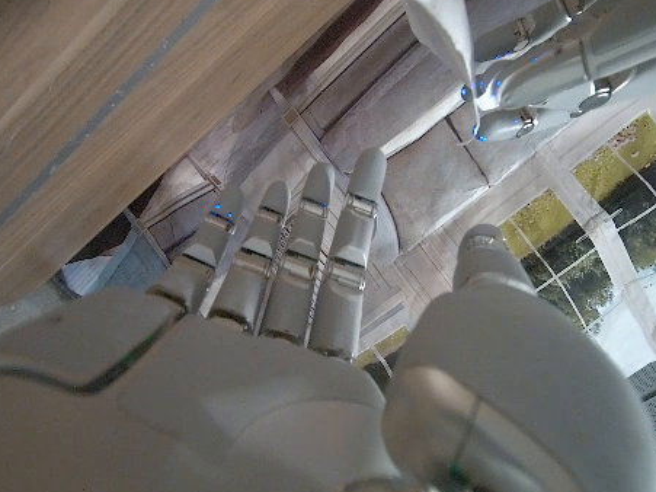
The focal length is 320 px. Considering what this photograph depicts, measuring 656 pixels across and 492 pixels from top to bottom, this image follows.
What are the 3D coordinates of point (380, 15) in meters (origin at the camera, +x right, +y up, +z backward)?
(0.084, 0.343, -0.543)

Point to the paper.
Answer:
(440, 26)

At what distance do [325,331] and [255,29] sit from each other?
41.9cm

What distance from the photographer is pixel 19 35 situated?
21.4cm

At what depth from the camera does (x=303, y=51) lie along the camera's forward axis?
0.565m

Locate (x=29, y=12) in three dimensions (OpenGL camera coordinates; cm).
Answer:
(-18.8, 13.5, -20.6)

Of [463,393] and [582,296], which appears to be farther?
[582,296]

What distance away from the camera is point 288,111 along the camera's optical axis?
581mm

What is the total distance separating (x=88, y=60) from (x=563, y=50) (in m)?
0.327

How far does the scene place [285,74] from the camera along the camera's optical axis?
0.579 metres

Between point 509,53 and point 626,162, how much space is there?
0.531 metres

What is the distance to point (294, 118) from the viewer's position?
0.578 meters

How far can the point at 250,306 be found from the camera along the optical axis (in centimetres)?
10.8

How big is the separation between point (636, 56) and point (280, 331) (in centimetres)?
15.1

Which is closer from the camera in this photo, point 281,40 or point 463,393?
point 463,393

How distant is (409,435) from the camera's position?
4.3cm

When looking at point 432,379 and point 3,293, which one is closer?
point 432,379

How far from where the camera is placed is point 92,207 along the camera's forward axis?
0.503m
